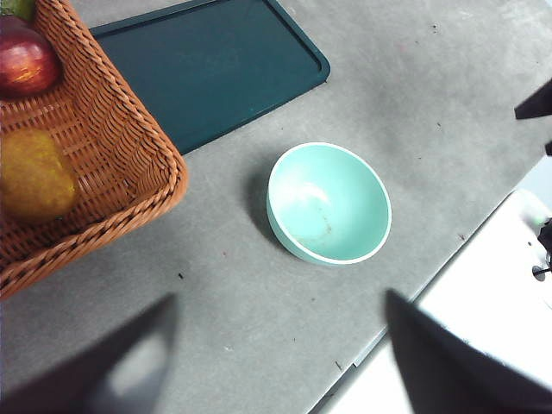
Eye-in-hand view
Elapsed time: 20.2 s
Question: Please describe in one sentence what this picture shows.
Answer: The picture shows a grey speckled surface holding a mint-green bowl, a dark flat tray and a brown woven basket containing rounded items, with blurred gripper fingers at the lower edge.

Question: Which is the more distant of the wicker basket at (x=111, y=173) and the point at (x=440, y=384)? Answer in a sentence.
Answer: Given the wicker basket at (x=111, y=173) and the point at (x=440, y=384), the farther one from the lens is the wicker basket at (x=111, y=173).

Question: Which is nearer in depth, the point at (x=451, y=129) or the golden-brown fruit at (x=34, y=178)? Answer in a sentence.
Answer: In the comparison between the point at (x=451, y=129) and the golden-brown fruit at (x=34, y=178), the closer to the camera is the golden-brown fruit at (x=34, y=178).

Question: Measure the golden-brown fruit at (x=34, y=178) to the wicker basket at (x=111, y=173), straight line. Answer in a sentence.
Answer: In the real scene, the golden-brown fruit at (x=34, y=178) and the wicker basket at (x=111, y=173) are separated by 7.3 centimetres, point to point.

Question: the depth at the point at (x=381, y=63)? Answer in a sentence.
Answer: The point at (x=381, y=63) lies at roughly 54.2 centimetres from the camera.

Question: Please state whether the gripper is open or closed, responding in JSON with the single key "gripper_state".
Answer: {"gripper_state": "open"}

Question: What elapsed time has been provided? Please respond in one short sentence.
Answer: The elapsed time is 20.2 s.

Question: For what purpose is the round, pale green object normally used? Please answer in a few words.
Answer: Holding or serving food.

